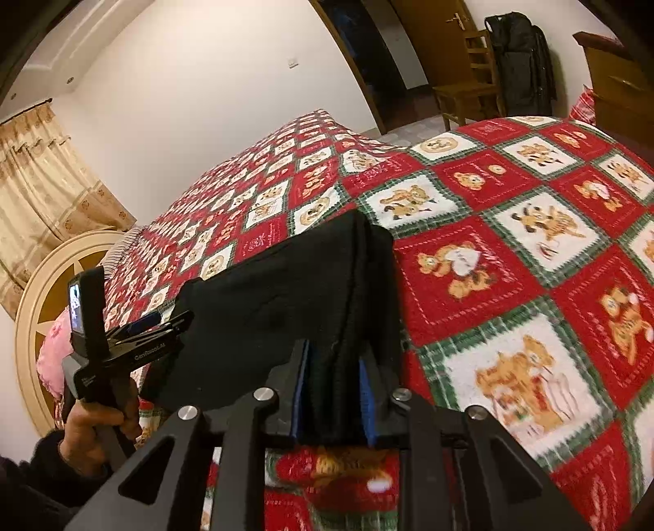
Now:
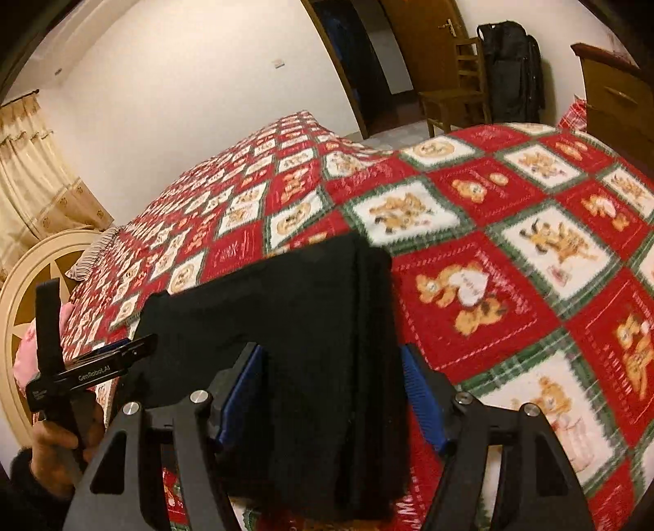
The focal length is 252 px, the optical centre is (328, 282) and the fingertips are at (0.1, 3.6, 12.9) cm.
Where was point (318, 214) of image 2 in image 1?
[336, 206]
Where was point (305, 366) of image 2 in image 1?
[318, 324]
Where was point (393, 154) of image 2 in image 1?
[405, 150]
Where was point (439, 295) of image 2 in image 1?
[436, 268]
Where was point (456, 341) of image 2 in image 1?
[449, 303]
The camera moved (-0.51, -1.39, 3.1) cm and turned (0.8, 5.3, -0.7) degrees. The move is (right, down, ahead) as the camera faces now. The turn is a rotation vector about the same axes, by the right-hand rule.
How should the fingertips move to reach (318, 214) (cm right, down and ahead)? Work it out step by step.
Match in image 1: (336, 206)
Lens distortion: small
With the camera's turn undone = (336, 206) rotated by (-0.8, -5.3, 0.7) degrees = (314, 210)
Shift in x = 314 - 318 = -4 px, too small to triangulate
Estimated depth ≈ 23.7 cm
Right of the camera ≈ -0.9 cm
Down from the camera ≈ -6.6 cm
Offset = (right, down, depth) - fingertips = (-0.9, -6.6, 23.7) - (0.1, 3.6, 12.9) = (-1.0, -10.2, 10.8) cm
Between the fingers? no
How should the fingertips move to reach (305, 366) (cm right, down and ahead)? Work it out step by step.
Match in image 1: (318, 324)
Lens distortion: too large to triangulate
Estimated depth ≈ 12.2 cm
Right of the camera ≈ -1.1 cm
Down from the camera ≈ 4.3 cm
Offset = (right, down, depth) - fingertips = (-1.1, 4.3, 12.2) - (0.1, 3.6, 12.9) = (-1.2, 0.7, -0.7) cm
Between the fingers? yes
